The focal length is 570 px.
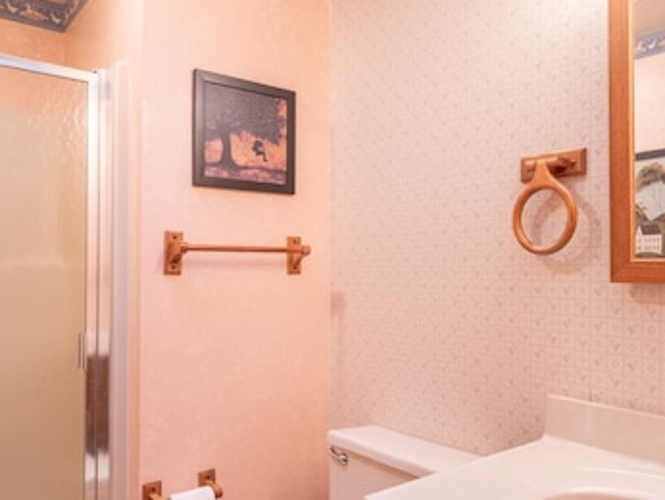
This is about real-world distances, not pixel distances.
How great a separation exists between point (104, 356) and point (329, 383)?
73cm

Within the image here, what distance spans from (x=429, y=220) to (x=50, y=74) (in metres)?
1.23

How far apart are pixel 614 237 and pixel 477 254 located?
15.3 inches

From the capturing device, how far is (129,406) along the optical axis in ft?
5.66

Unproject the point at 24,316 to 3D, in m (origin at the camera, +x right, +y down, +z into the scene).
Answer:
(-0.91, 0.20, 1.77)

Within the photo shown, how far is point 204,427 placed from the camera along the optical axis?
1738mm

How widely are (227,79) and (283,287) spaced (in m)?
0.68

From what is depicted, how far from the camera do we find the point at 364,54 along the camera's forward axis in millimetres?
1898

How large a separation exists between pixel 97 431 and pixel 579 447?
139cm

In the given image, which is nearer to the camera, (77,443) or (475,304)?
(475,304)

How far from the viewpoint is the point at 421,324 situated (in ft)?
5.36

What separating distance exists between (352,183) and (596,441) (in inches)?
43.9

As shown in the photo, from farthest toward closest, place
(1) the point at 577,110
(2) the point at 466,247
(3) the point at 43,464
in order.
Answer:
(3) the point at 43,464 > (2) the point at 466,247 > (1) the point at 577,110

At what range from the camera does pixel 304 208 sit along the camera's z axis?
1.98 meters

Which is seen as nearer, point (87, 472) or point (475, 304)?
point (475, 304)

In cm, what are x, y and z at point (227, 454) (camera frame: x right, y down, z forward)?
(-32, 64, 178)

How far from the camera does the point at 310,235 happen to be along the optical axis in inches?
78.4

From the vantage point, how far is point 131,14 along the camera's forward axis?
1791 millimetres

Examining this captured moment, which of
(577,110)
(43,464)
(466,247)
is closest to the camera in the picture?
(577,110)

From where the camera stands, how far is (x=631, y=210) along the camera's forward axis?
1118 millimetres

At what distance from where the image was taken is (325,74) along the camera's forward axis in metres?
2.04

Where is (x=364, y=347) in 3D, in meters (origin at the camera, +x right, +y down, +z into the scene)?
(0.11, 0.32, 1.85)

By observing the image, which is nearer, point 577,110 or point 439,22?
point 577,110
